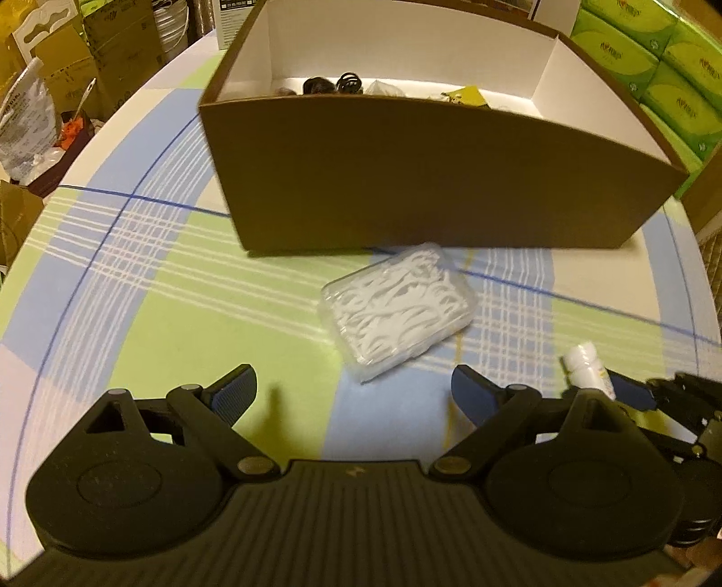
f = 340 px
how far away is the spot at x=475, y=189 from the camera in this shot
Use mm. Roughly is fine. Reply in plain English.
As far as I can tell, the spot at x=475, y=189 is 178 mm from the camera.
Say the depth of the bottle at x=587, y=366. Use mm. Roughly is fine. Reply in plain English.
The bottle at x=587, y=366 appears at a camera distance of 178 mm.
In terms of distance to the camera, which is greater: the spot at x=395, y=225 or the box at x=429, y=181? Reply in plain English.
Looking at the spot at x=395, y=225 and the box at x=429, y=181, the one further back is the spot at x=395, y=225.
How far is the spot at x=144, y=246 from where the picture was taken? Use mm. Roughly is fine. Reply in plain English.
Seen from the camera, the spot at x=144, y=246 lies at a depth of 221 mm.
How far is the spot at x=171, y=376 from where the picture was taken? Use mm. Roughly is fine. Reply in plain English.
The spot at x=171, y=376 is at a depth of 180 mm.
Given the spot at x=518, y=414 and the spot at x=453, y=351, return the one farther from the camera. Reply in plain English.
Comparing how far the spot at x=518, y=414 and the spot at x=453, y=351 are from the camera, the farther is the spot at x=453, y=351.
how far away is the box at x=429, y=181 from the bottle at x=587, y=366
Use mm. Roughly is fine. Reply in plain English.
The segment joining the bottle at x=587, y=366 and the box at x=429, y=181 has a length of 157 mm.
How distant is the spot at x=171, y=376 from the spot at x=453, y=351? Use mm. Roughly is fine. Reply in plain English.
The vector from the spot at x=453, y=351 to the spot at x=171, y=376 has a length of 177 mm.
